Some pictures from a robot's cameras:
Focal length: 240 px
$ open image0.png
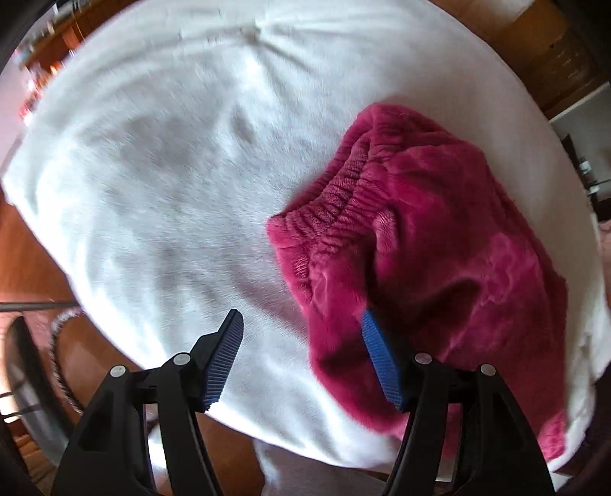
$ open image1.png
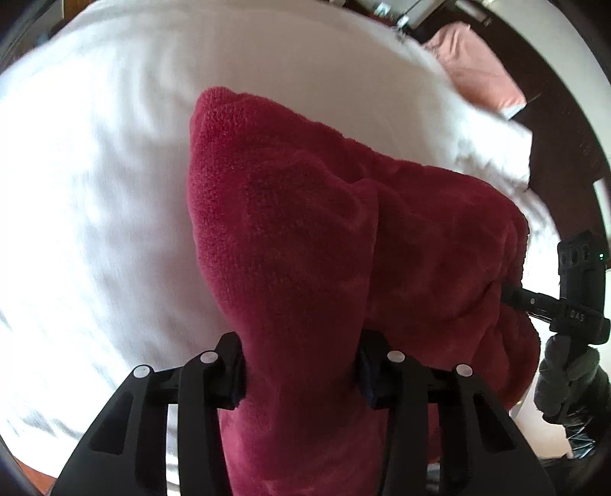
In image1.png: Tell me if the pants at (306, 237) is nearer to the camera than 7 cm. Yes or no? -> No
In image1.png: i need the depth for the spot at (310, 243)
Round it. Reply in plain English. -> The depth of the spot at (310, 243) is 10 cm.
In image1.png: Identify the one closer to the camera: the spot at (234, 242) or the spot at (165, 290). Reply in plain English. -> From the camera's viewpoint, the closer of the spot at (234, 242) and the spot at (165, 290) is the spot at (234, 242).
